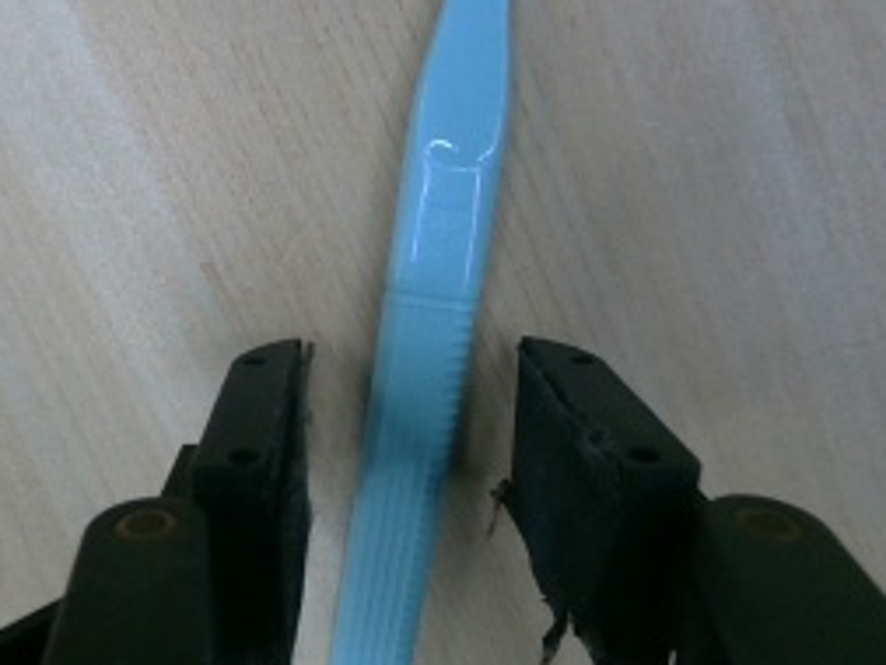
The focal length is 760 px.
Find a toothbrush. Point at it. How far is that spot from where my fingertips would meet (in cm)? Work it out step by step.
Where the fingertips would meet: at (418, 396), depth ≈ 11.4 cm
Toothbrush: at (453, 141), depth ≈ 10.1 cm
Forward = object depth − fingertip depth = 10.1 − 11.4 = -1.3 cm
Right of the fingertips ≈ 0.4 cm
Down from the fingertips ≈ -3.5 cm
Straight-line distance = √(forward² + right² + down²) = √((-1.3)² + 0.4² + (-3.5)²) = 3.8 cm
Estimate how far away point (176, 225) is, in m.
0.109
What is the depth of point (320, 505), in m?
0.119
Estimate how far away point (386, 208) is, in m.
0.108
